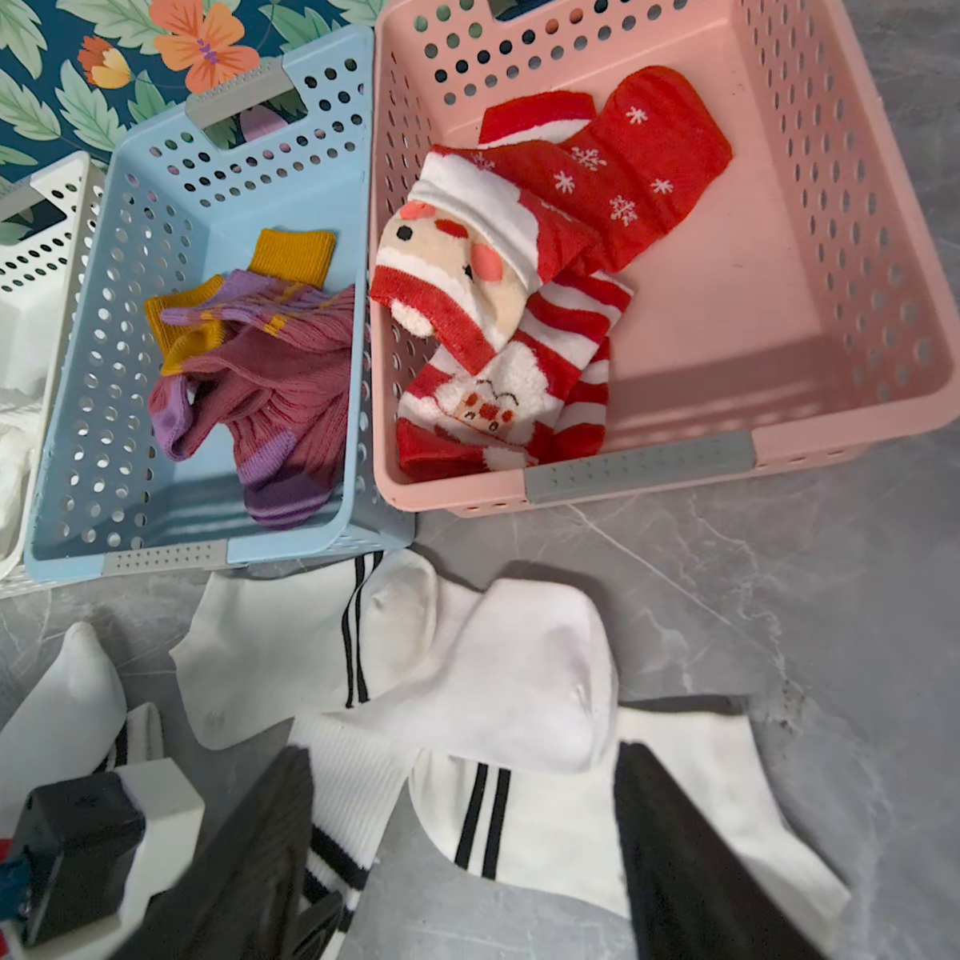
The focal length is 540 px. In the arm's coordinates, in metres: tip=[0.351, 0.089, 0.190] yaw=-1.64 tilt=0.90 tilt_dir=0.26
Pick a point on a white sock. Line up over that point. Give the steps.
White sock: at (297, 645)
Where the gripper would land: (592, 724)
Gap right in the picture ≈ -0.164 m
Gap up in the picture ≈ 0.035 m
Picture right, in the arm's axes = (cos(yaw), sin(yaw)) = (cos(-1.64), sin(-1.64)) = (-0.069, -0.998)
Picture up, in the arm's axes = (-sin(yaw), cos(yaw)) = (0.998, -0.069)
Move = gap right · picture right + gap up · picture up = -0.164 · (-0.069, -0.998) + 0.035 · (0.998, -0.069) = (0.046, 0.161) m
Target = tip + move = (0.351, 0.089) + (0.046, 0.161) = (0.397, 0.250) m
Distance to move = √(0.046² + 0.161²) = 0.167 m
Lined up to begin with (within 0.02 m)? 0.167 ≥ 0.02, so no
